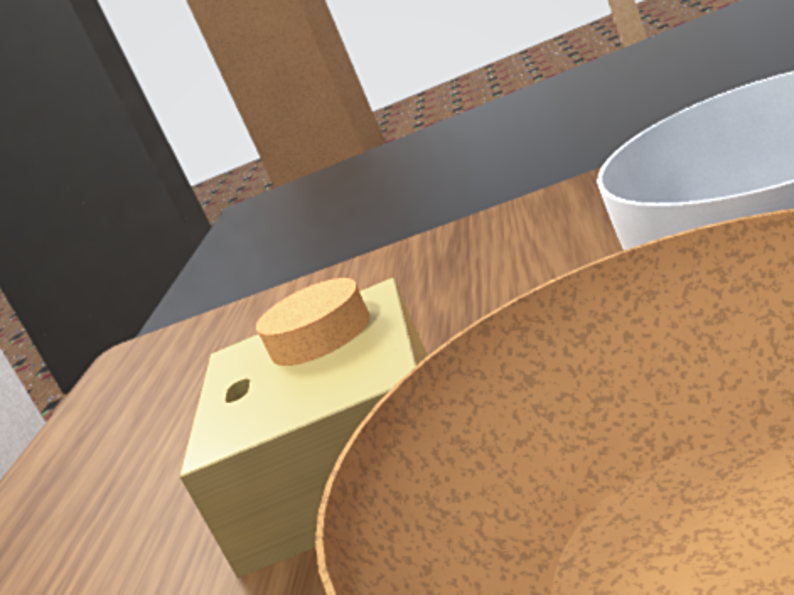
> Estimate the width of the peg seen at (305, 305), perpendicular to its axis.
Approximately 3.7 centimetres
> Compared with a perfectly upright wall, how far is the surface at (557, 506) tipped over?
Approximately 54 degrees
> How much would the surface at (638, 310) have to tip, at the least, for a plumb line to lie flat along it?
Approximately 35 degrees
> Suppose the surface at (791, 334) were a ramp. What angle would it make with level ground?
Approximately 43 degrees
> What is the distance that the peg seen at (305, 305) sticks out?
Approximately 1.2 centimetres
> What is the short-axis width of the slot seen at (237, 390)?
Approximately 0.9 centimetres
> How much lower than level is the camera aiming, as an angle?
Approximately 20 degrees
